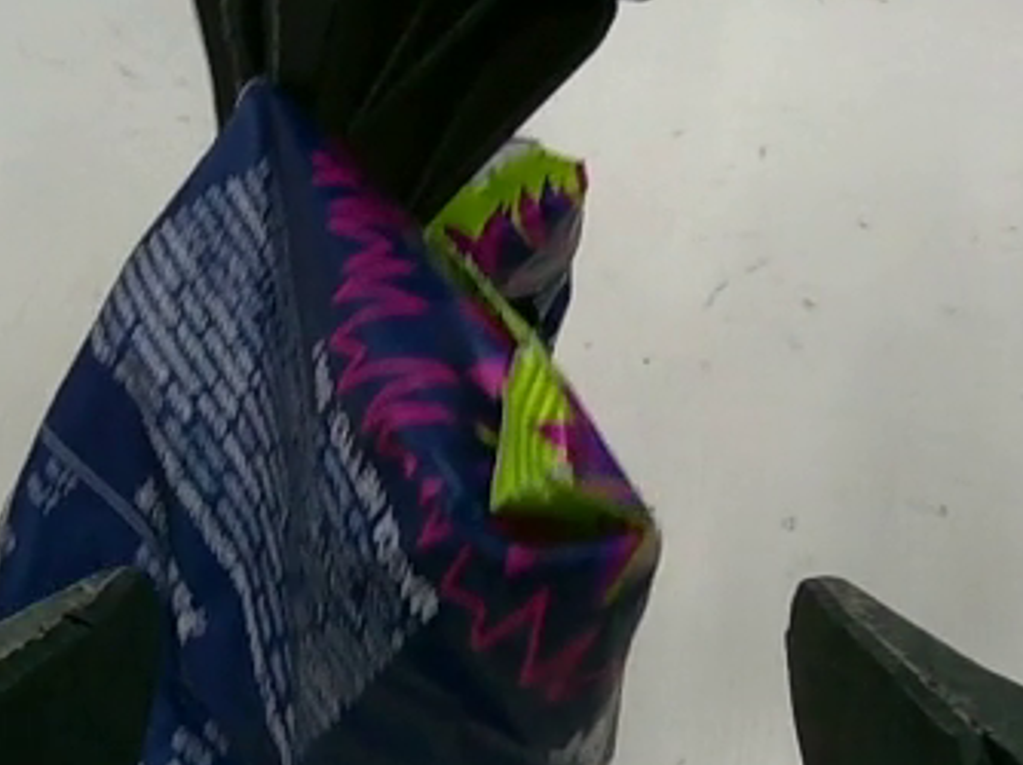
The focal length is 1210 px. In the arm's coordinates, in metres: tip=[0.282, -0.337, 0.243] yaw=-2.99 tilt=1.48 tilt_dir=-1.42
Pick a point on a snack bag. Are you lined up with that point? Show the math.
Snack bag: pixel (320, 576)
Going straight down, the gripper lands at: (466, 602)
Offset right in the picture: about -0.018 m
Offset up in the picture: about 0.001 m
Picture right, in the arm's axes = (cos(yaw), sin(yaw)) = (cos(-2.99), sin(-2.99)) = (-0.989, -0.151)
Picture up, in the arm's axes = (-sin(yaw), cos(yaw)) = (0.151, -0.989)
Move = offset right * picture right + offset up * picture up = -0.018 * (-0.989, -0.151) + 0.001 * (0.151, -0.989) = (0.018, 0.002) m
Goal = tip + move = (0.282, -0.337) + (0.018, 0.002) = (0.300, -0.335) m
Distance to move = sqrt(0.018^2 + 0.002^2) = 0.018 m
Lined up (within 0.02 m)? 0.018 < 0.02, so yes
